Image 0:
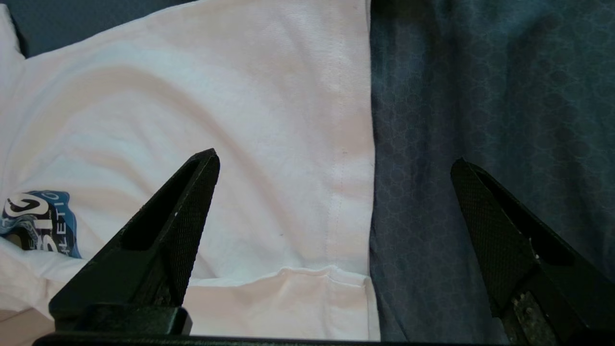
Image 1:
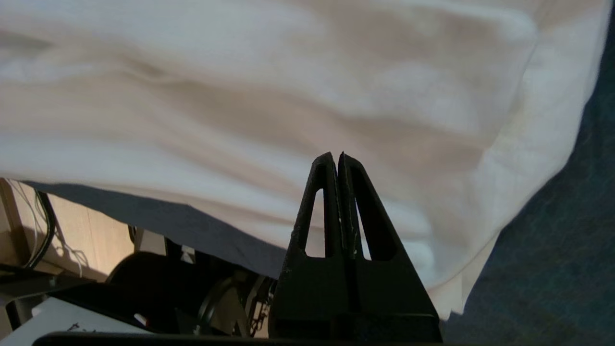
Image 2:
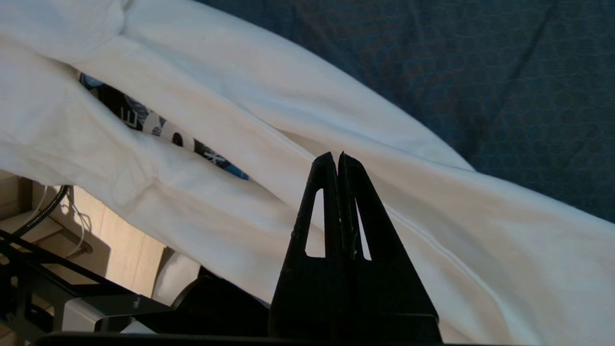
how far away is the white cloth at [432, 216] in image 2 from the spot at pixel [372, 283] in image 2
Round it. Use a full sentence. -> The distance of the spot at pixel [372, 283] in image 2 from the white cloth at [432, 216] in image 2 is about 9 cm.
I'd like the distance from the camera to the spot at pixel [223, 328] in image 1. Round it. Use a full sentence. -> From the lens, the spot at pixel [223, 328] in image 1 is about 48 cm away.
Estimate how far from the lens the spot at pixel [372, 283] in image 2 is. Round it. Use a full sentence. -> The spot at pixel [372, 283] in image 2 appears at a camera distance of 8 cm.
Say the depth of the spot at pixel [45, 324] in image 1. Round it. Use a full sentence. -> The spot at pixel [45, 324] in image 1 lies at roughly 36 cm from the camera.
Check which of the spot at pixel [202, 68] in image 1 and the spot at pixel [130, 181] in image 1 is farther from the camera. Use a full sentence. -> In terms of distance to the camera, between the spot at pixel [202, 68] in image 1 and the spot at pixel [130, 181] in image 1 the larger belongs to the spot at pixel [130, 181] in image 1.
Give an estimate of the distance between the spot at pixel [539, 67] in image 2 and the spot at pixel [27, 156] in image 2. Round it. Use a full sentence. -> The estimated distance from the spot at pixel [27, 156] in image 2 to the spot at pixel [539, 67] in image 2 is 34 cm.
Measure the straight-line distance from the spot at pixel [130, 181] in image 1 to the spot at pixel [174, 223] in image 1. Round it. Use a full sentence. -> The direct distance between the spot at pixel [130, 181] in image 1 and the spot at pixel [174, 223] in image 1 works out to 6 cm.
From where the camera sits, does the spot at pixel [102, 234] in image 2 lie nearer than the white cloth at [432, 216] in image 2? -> No
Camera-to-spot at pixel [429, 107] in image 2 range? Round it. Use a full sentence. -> The spot at pixel [429, 107] in image 2 has a depth from the camera of 17 cm.
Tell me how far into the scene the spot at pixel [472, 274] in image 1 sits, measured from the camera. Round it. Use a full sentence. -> The depth at the spot at pixel [472, 274] in image 1 is 15 cm.
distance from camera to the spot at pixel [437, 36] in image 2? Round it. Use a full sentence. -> The z-distance from the camera to the spot at pixel [437, 36] in image 2 is 16 cm.
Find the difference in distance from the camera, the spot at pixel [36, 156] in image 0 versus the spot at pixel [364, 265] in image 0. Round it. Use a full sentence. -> Relative to the spot at pixel [364, 265] in image 0, the spot at pixel [36, 156] in image 0 is further back by 16 cm.
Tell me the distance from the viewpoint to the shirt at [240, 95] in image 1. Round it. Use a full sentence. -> From the look of it, the shirt at [240, 95] in image 1 is 14 cm from the camera.
